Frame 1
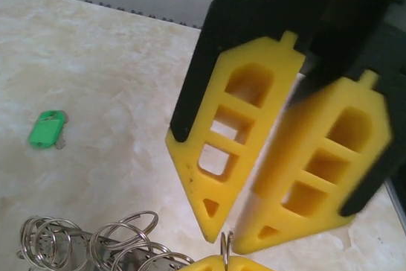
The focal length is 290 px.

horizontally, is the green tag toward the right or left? Left
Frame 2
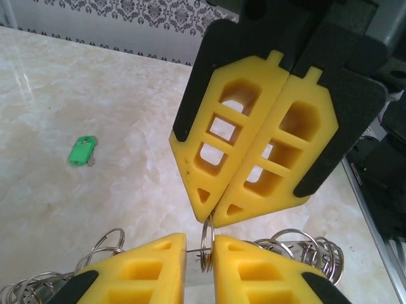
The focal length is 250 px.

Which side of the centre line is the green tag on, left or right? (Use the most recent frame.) Left
